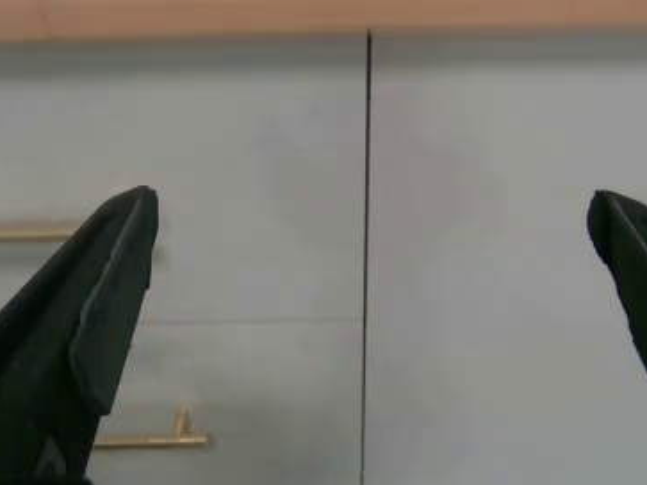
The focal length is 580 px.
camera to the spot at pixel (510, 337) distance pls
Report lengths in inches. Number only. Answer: 18
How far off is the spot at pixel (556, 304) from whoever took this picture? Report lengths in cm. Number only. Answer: 43
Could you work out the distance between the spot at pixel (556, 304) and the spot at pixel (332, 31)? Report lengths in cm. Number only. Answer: 27
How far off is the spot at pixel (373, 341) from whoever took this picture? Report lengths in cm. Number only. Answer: 45
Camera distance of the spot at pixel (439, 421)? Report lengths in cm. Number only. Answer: 54
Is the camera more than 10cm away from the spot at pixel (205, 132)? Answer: Yes.
